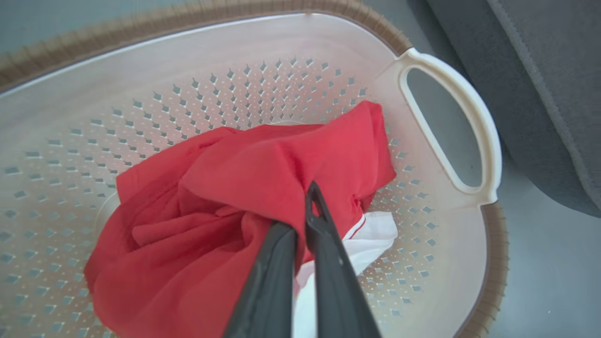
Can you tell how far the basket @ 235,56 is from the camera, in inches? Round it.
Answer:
Approximately 6 inches.
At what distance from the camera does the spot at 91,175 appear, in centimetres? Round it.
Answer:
Its depth is about 17 centimetres.
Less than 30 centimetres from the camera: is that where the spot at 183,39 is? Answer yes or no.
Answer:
yes
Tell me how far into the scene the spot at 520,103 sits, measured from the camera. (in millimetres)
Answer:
Its depth is about 258 millimetres.
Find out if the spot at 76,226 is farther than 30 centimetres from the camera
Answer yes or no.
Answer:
no
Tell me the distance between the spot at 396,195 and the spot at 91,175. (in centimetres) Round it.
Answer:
Approximately 26 centimetres.
